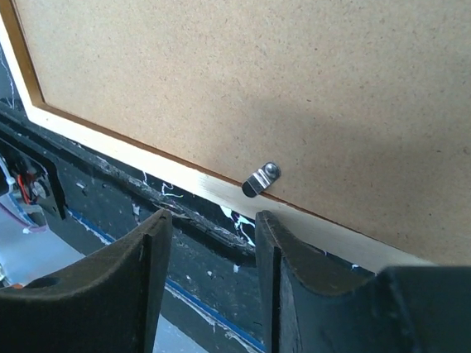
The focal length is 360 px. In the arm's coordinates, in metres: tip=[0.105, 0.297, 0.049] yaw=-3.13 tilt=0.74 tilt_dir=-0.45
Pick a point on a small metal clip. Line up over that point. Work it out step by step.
Small metal clip: at (266, 174)
Spot straight below the gripper: (235, 200)
Error right in the picture ≈ 0.015 m
Error up in the picture ≈ 0.019 m
Picture right, in the arm's axes = (cos(yaw), sin(yaw)) = (cos(-3.13), sin(-3.13)) = (-1.000, -0.012)
Picture up, in the arm's axes = (-sin(yaw), cos(yaw)) = (0.012, -1.000)
Move = error right * picture right + error up * picture up = 0.015 * (-1.000, -0.012) + 0.019 * (0.012, -1.000) = (-0.015, -0.019) m
New position = tip + move = (0.105, 0.297) + (-0.015, -0.019) = (0.090, 0.278) m
Distance to move = sqrt((-0.015)^2 + (-0.019)^2) = 0.024 m
Lined up to begin with (within 0.02 m)? 0.024 >= 0.02, so no
